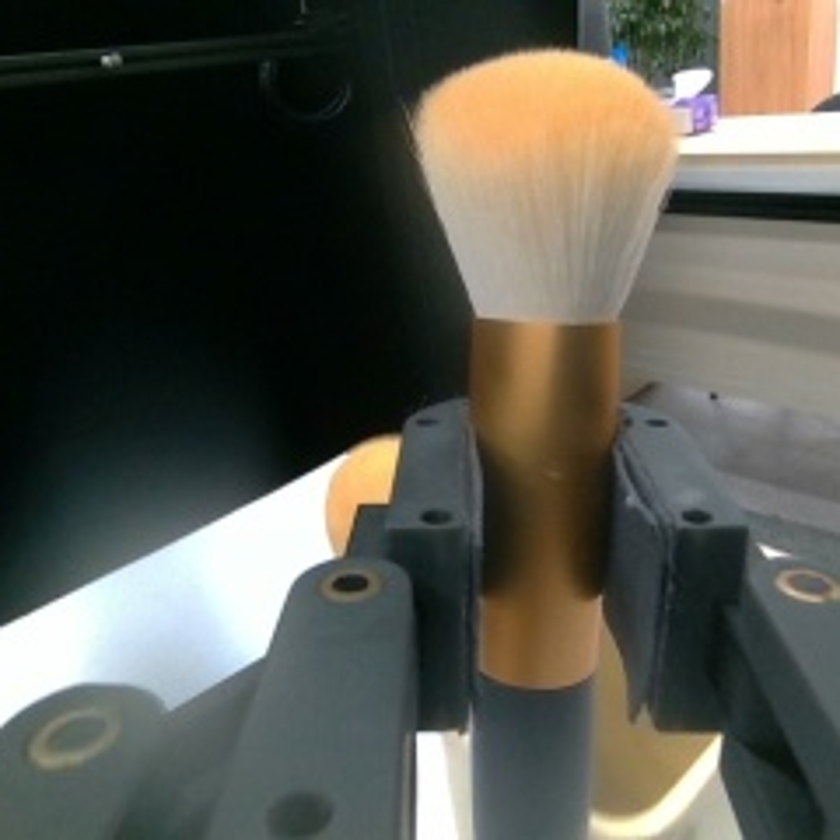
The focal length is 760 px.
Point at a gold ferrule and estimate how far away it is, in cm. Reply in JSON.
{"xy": [540, 400], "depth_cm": 7.9}
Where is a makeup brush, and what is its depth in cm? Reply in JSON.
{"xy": [547, 148], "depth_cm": 7.3}
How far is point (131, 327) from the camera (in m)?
1.213
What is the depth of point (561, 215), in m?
0.074
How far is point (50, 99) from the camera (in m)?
1.067
